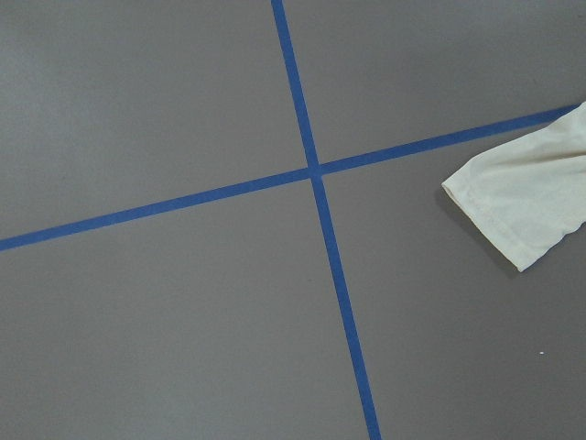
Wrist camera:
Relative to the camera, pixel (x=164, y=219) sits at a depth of 15.8 inches.
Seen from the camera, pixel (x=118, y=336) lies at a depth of 15.6 inches.
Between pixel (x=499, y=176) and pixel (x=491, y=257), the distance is 2.8 inches.
